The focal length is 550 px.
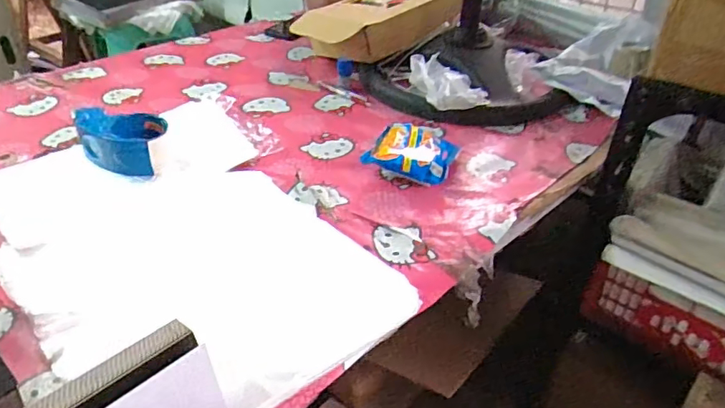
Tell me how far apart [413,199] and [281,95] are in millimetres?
370

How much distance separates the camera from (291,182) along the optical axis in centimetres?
75.3

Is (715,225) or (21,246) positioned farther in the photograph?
(715,225)

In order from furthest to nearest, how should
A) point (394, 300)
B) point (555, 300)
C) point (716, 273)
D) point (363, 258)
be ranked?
1. point (555, 300)
2. point (716, 273)
3. point (363, 258)
4. point (394, 300)

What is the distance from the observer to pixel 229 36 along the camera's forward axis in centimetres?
125.1

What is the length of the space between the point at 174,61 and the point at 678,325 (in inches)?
39.51

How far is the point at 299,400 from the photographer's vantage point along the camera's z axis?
50.2 cm

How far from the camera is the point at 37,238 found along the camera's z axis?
0.643m

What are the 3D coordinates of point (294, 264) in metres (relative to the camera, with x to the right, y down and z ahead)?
(-0.076, 0.068, 0.618)

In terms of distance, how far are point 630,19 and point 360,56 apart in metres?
0.533

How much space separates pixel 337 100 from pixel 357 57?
8.3cm

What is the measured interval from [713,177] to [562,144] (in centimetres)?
23.8

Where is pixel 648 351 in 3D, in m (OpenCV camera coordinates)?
(0.448, 0.232, 0.860)

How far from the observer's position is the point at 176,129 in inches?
32.23

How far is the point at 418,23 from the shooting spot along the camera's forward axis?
102.4 cm

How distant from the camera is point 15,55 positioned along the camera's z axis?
1924mm

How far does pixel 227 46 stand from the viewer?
119.1cm

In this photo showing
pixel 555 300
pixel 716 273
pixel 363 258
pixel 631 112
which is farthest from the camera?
pixel 555 300

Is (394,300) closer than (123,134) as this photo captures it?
Yes

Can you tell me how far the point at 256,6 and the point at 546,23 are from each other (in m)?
0.955

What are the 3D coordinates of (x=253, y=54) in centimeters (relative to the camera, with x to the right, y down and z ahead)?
(-22.9, -31.5, 115.5)

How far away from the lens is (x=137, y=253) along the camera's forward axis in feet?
2.079

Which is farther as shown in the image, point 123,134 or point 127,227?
point 123,134
